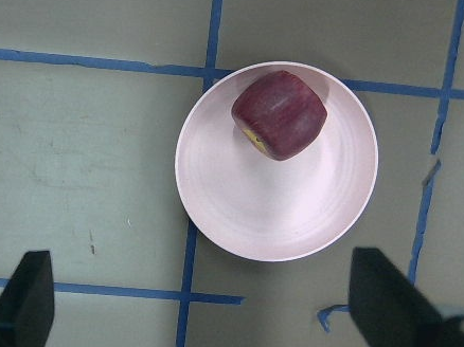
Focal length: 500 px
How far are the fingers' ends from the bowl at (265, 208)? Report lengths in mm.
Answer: ~363 mm
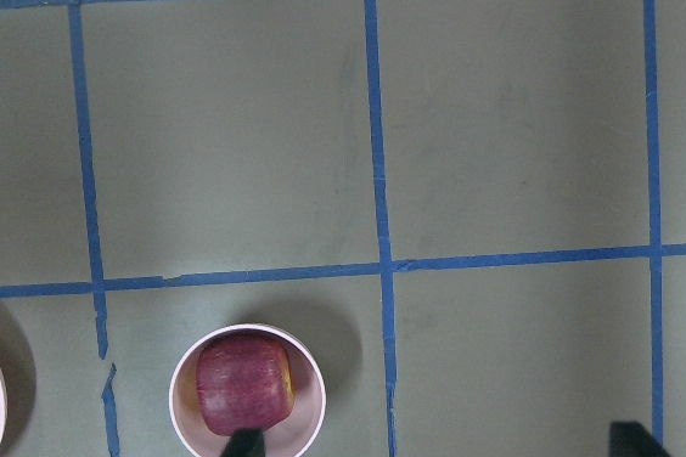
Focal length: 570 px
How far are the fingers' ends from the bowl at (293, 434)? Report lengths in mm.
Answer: ~349 mm
